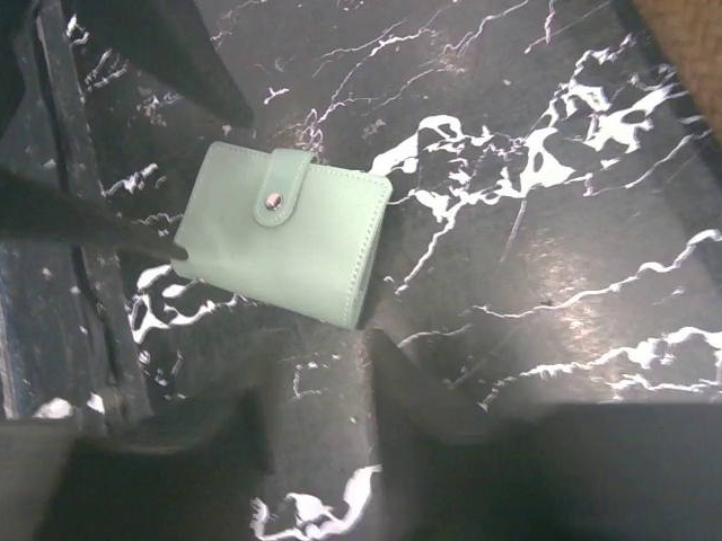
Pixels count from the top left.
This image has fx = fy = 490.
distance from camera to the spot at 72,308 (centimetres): 31.6
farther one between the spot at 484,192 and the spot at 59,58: spot at 59,58
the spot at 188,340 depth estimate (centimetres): 28.6
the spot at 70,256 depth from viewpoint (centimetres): 32.5
